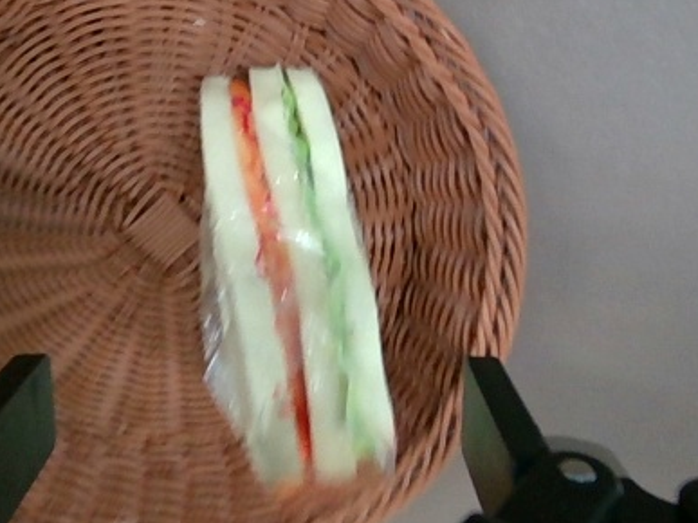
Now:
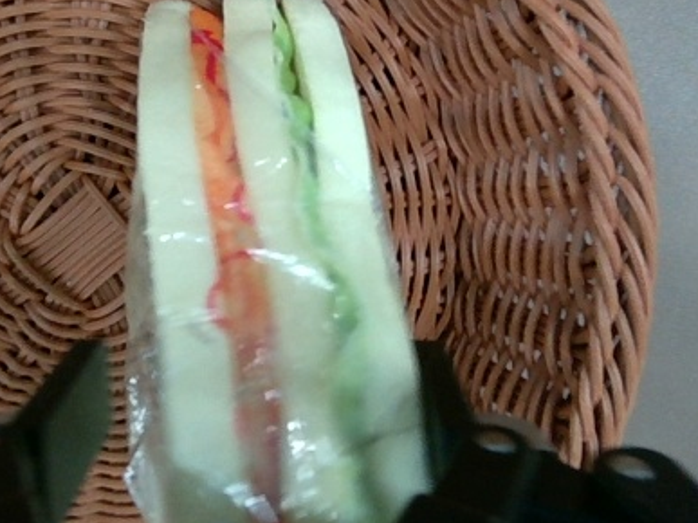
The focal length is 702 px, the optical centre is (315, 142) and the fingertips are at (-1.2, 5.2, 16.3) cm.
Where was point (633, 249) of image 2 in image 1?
[512, 225]
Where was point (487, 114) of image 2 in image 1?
[423, 137]
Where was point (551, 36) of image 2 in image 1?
[451, 97]
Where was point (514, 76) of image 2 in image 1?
[436, 116]
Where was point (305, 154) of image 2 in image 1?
[306, 173]
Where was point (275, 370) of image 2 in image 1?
[295, 299]
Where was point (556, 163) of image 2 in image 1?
[463, 171]
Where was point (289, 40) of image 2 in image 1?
[292, 100]
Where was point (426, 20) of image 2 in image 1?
[380, 78]
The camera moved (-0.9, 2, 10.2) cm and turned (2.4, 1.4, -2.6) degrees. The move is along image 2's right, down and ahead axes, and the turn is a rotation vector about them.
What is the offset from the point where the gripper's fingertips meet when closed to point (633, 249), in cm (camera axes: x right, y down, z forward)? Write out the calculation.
Same point in image 1: (512, 225)
Lens distortion: small
Corrected for the turn = (512, 225) rotated by (-2.4, -1.4, 2.6) degrees = (490, 263)
Disparity in x = 490 - 633 = -143 px
Pixels from centre = 490 - 315 = 175 px
Depth = (focal length * move right - pixels from centre * move ahead) / disparity = (702 * (-0.9) - 175 * 10.2) / (-143) = (-631.8 - 1785) / (-143) = -2416.8 / (-143) = 16.9 cm
Right of the camera = (x - centre x) * depth / focal length = (633 - 315) * 16.9 / 702 = 7.7 cm
Down from the camera = (y - centre y) * depth / focal length = (249 - 142) * 16.9 / 702 = 2.6 cm
From the fingertips = (right, down, depth) - fingertips = (7.7, 2.6, 16.9) - (-1.2, 5.2, 16.3) = (8.9, -2.6, 0.6) cm
Between the fingers? no
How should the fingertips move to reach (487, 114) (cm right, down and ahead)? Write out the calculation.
Same point in image 1: (423, 137)
Lens distortion: small
Corrected for the turn = (423, 137) rotated by (-2.4, -1.4, 2.6) degrees = (405, 171)
Disparity in x = 405 - 487 = -82 px
Pixels from centre = 405 - 315 = 90 px
Depth = (focal length * move right - pixels from centre * move ahead) / disparity = (702 * (-0.9) - 90 * 10.2) / (-82) = (-631.8 - 918) / (-82) = -1549.8 / (-82) = 18.9 cm
Right of the camera = (x - centre x) * depth / focal length = (487 - 315) * 18.9 / 702 = 4.6 cm
Down from the camera = (y - centre y) * depth / focal length = (114 - 142) * 18.9 / 702 = -0.8 cm
From the fingertips = (right, down, depth) - fingertips = (4.6, -0.8, 18.9) - (-1.2, 5.2, 16.3) = (5.8, -6.0, 2.6) cm
Between the fingers? no
